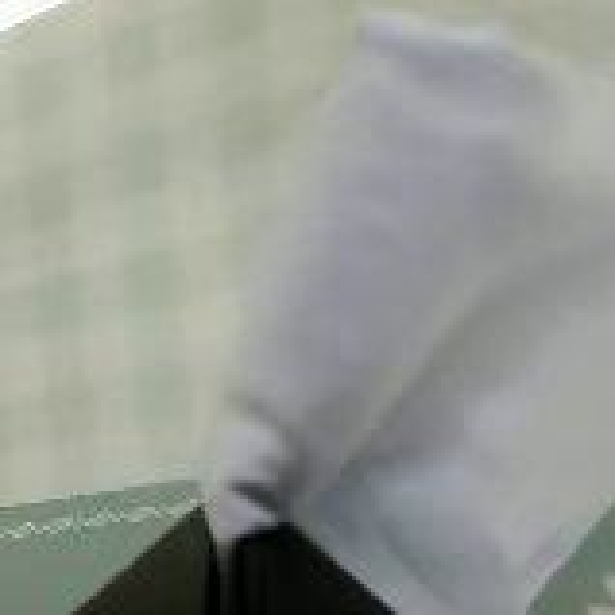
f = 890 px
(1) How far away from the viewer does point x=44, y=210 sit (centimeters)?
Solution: 63.2
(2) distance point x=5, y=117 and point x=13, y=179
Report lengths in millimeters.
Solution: 46
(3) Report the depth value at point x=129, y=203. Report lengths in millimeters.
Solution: 607
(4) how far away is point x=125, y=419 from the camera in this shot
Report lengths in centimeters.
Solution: 60.7
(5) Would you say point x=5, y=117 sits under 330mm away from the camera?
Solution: No.
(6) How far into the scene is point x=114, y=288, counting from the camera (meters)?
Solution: 0.613
